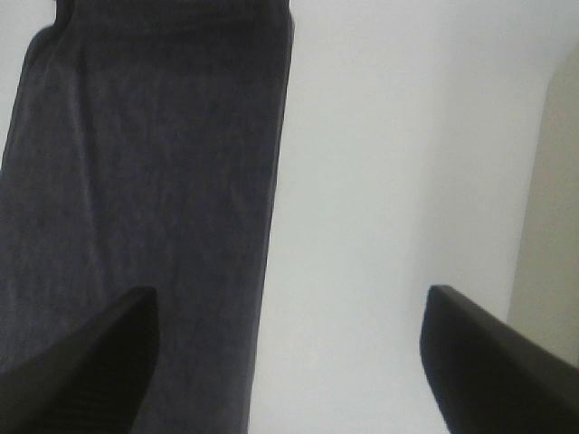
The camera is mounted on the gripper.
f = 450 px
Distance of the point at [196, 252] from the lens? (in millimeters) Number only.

452

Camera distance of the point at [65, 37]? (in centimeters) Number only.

49.4

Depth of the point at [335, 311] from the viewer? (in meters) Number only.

0.427

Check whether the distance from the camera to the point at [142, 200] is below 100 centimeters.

yes

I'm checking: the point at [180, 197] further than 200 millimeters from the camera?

yes

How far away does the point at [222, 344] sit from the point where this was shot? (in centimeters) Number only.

44.0

